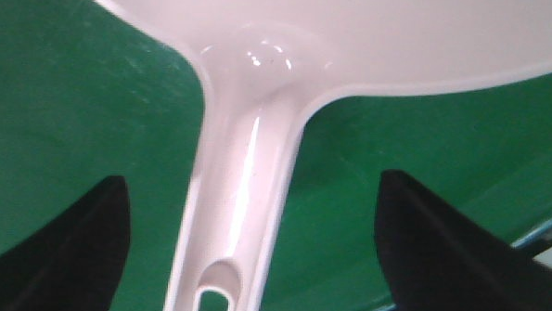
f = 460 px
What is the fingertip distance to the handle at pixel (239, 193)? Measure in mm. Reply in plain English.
That's about 21 mm.
